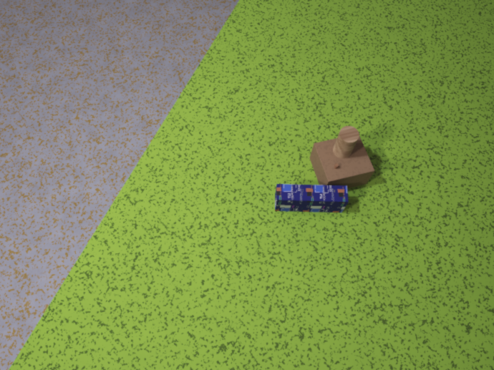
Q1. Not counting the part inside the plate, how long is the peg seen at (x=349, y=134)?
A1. 52mm

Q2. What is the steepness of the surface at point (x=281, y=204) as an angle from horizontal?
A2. 90°

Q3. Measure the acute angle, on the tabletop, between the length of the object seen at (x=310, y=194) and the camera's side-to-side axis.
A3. 2°

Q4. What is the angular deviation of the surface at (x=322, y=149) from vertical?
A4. 90°

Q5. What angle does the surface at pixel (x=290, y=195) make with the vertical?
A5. 90°

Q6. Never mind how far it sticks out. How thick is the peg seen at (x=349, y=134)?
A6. 31mm

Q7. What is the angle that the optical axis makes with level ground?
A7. 65°

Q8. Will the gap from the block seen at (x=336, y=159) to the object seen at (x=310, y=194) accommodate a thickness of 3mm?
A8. yes

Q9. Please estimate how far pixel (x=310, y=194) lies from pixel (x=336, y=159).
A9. 79mm

